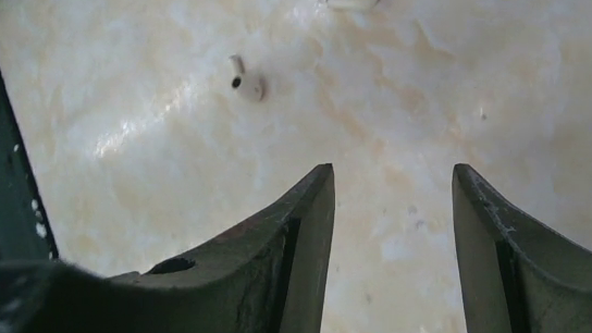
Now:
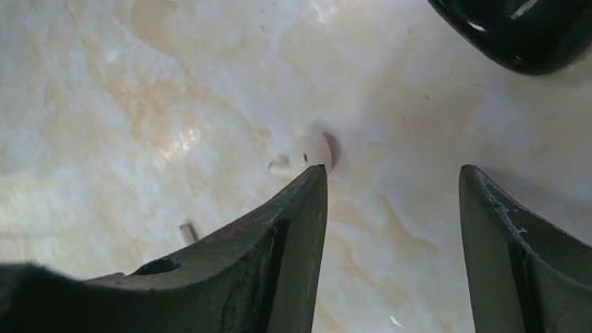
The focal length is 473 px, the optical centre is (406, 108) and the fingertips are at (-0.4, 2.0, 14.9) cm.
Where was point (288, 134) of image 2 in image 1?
out of view
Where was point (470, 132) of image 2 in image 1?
out of view
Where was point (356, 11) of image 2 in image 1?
out of view
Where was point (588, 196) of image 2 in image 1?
[563, 12]
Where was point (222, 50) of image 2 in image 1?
out of view
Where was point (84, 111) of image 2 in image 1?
out of view
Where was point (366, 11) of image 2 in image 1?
out of view
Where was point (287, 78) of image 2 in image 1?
out of view
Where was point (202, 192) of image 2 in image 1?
[257, 29]
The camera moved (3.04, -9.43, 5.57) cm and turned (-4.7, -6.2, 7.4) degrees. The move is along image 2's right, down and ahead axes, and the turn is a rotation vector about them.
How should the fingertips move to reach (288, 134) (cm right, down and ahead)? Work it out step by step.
Match in image 1: out of view, so can't triangulate
Depth by eye: about 18.4 cm
Right of the camera = (x - centre x) * depth / focal length = (288 - 406) * 18.4 / 473 = -4.6 cm
Down from the camera = (y - centre y) * depth / focal length = (134 - 108) * 18.4 / 473 = 1.0 cm
From the fingertips = (right, down, depth) - fingertips = (-4.6, 1.0, 18.4) - (-0.4, 2.0, 14.9) = (-4.2, -1.0, 3.5) cm
Between the fingers? no
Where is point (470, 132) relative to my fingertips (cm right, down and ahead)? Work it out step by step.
Match in image 1: out of view, so can't triangulate
Depth by eye: about 15.0 cm
Right of the camera = (x - centre x) * depth / focal length = (470 - 406) * 15.0 / 473 = 2.0 cm
Down from the camera = (y - centre y) * depth / focal length = (132 - 108) * 15.0 / 473 = 0.8 cm
From the fingertips = (right, down, depth) - fingertips = (2.0, 0.8, 15.0) - (-0.4, 2.0, 14.9) = (2.4, -1.2, 0.1) cm
Between the fingers? maybe
